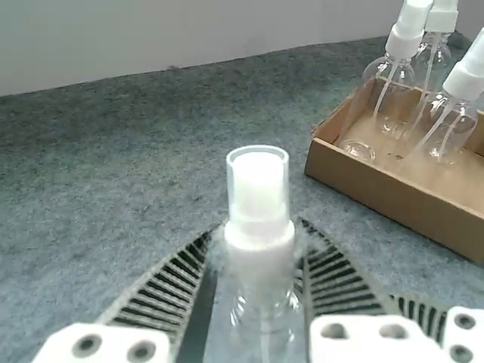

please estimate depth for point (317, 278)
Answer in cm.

About 9.1 cm

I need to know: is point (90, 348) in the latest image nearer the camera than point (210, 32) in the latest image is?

Yes

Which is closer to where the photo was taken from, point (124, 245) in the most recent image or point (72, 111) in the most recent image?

Point (124, 245) in the most recent image

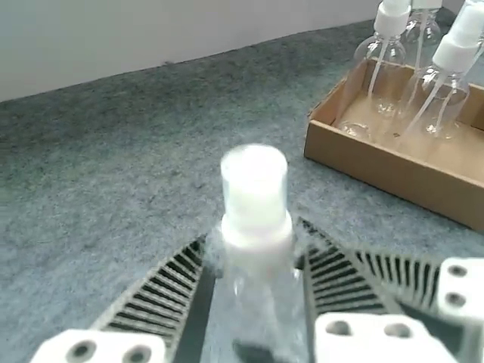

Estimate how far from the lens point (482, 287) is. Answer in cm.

About 9.5 cm

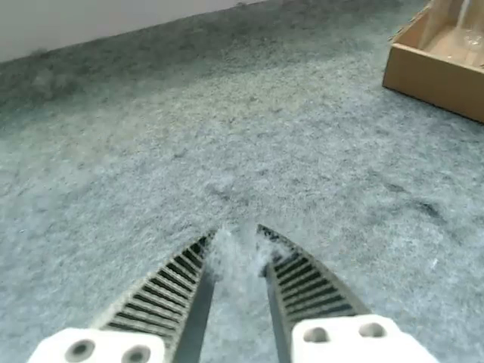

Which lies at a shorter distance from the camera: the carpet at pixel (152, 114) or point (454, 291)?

Point (454, 291)

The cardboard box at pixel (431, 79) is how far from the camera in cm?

About 27.6 cm

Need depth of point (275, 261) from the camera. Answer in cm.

About 11.2 cm

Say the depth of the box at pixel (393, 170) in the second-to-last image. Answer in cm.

About 27.0 cm

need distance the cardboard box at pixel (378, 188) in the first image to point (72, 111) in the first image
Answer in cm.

About 30.2 cm

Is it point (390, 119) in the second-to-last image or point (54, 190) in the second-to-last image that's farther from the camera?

Point (390, 119) in the second-to-last image

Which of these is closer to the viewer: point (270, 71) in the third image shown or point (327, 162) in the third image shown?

Point (327, 162) in the third image shown

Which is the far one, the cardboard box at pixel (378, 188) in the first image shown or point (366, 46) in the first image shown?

Point (366, 46) in the first image shown

